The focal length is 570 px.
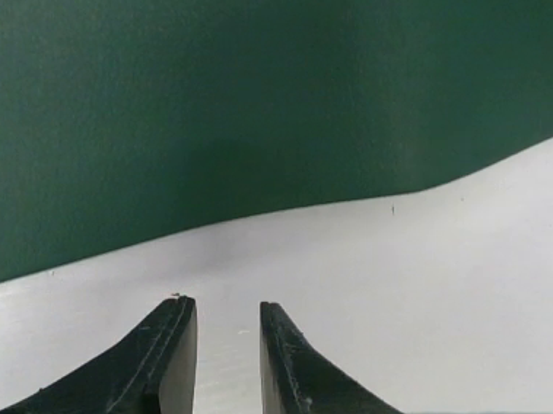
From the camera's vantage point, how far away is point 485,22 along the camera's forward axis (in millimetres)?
195

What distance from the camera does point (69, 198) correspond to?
18.5cm

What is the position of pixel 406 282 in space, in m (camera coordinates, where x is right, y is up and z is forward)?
(0.050, -0.029, 0.221)

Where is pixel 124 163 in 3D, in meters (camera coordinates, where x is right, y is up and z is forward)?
(-0.050, 0.014, 0.185)

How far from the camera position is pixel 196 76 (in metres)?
0.182

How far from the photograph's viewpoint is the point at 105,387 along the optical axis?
8.2 centimetres

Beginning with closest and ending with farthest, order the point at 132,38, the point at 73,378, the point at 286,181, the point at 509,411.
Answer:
the point at 73,378 < the point at 132,38 < the point at 286,181 < the point at 509,411

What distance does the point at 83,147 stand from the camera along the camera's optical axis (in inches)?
7.14

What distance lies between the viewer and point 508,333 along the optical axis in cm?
24.0

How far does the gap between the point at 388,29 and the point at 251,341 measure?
11.9cm

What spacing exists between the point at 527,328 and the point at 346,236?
0.096 metres

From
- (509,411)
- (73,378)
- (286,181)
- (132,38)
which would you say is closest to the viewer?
(73,378)

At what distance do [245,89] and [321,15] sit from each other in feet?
0.107

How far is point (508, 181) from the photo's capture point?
0.219 m

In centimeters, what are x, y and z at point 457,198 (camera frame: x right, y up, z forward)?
(6.7, 0.3, 21.6)

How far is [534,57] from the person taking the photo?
20.3 cm

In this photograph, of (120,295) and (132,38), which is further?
(120,295)

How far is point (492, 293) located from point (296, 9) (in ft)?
0.445

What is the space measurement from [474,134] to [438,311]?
0.070 metres

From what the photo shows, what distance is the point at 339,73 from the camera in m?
0.187

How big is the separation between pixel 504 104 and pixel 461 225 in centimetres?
4.6

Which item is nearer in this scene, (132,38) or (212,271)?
(132,38)

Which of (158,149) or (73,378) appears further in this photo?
(158,149)
